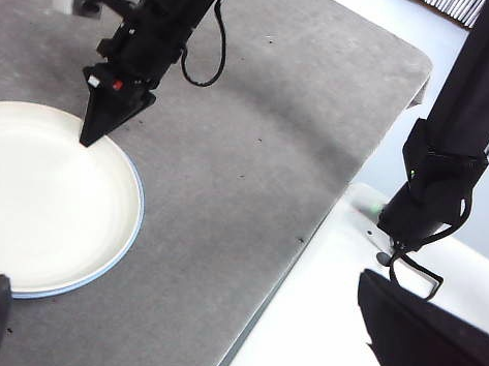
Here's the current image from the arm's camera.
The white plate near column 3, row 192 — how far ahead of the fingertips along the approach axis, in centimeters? approx. 32.5cm
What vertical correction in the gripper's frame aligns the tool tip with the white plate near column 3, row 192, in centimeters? down 11.2cm
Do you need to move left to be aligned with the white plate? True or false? true
